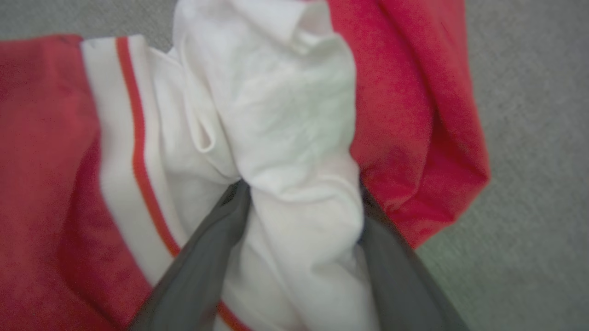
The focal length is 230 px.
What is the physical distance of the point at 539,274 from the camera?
8.2 cm
